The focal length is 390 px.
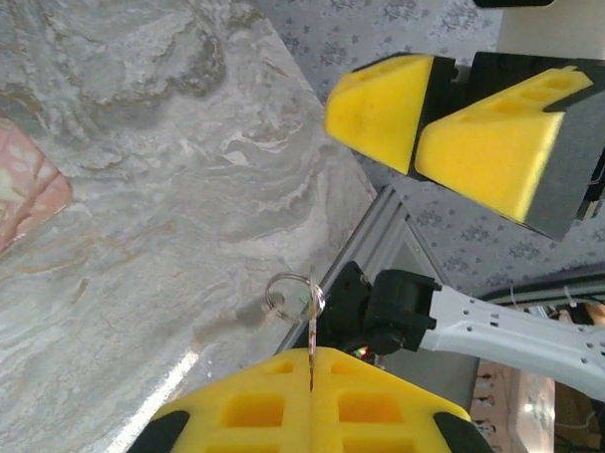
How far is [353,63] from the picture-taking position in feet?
2.119

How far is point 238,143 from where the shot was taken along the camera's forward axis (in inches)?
19.65

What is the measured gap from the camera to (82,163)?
0.358m

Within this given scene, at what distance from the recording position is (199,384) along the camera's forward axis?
38.5cm

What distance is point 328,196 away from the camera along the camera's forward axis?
1.972 feet

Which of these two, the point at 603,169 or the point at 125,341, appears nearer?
the point at 603,169

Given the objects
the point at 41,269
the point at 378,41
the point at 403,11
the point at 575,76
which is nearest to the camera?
the point at 575,76

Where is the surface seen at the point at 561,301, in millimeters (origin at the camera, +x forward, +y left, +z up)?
(670, -450, -130)

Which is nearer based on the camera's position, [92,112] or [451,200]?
[92,112]

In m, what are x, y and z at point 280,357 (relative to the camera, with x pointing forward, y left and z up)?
(0.084, 0.005, -0.028)

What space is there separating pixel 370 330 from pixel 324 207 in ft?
0.692

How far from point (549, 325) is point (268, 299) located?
0.306 meters

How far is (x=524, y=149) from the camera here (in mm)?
113

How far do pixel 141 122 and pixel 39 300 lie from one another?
0.655 feet

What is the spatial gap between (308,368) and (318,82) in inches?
26.73

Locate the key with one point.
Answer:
[311,324]

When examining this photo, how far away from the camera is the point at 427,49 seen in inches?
22.85

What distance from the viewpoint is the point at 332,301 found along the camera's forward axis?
1.755 ft
